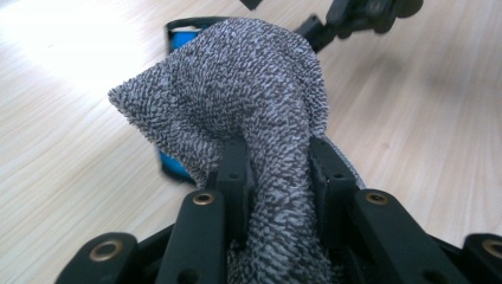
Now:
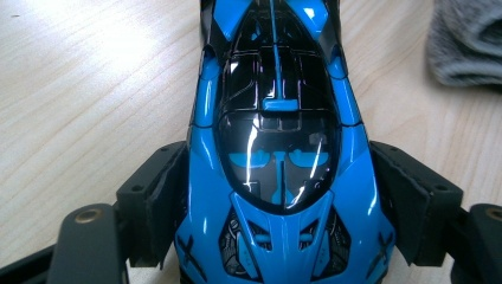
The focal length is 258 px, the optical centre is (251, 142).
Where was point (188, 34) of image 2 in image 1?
[159, 55]
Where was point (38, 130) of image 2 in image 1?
[73, 114]
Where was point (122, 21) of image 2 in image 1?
[116, 48]
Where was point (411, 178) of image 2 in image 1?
on the gripper
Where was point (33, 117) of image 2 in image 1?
[69, 107]
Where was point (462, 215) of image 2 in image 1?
on the gripper
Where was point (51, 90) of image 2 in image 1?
[77, 91]
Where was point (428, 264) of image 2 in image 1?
on the gripper
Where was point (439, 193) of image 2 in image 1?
on the gripper
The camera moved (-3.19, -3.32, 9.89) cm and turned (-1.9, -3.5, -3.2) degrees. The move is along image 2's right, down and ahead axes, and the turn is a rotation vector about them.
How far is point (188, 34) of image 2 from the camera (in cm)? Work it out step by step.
In image 1: (159, 55)
Lens distortion: small
With the camera's turn undone = (159, 55) rotated by (1.9, 3.5, 3.2) degrees = (181, 43)
Disparity in y = 43 - 34 = 9 px, too small to triangulate
Estimated depth ≈ 15.6 cm
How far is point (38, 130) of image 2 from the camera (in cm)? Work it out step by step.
In image 1: (73, 114)
Lens distortion: small
With the camera's turn undone = (73, 114) rotated by (1.9, 3.5, 3.2) degrees = (97, 97)
Disparity in x = 97 - 38 = 59 px
Pixels from centre = 97 - 251 = -154 px
Depth = (focal length * move right - pixels from centre * move ahead) / disparity = (258 * (-3.19) - (-154) * 9.89) / 59 = (-823.02 - (-1523.06)) / 59 = 700.04 / 59 = 11.9 cm
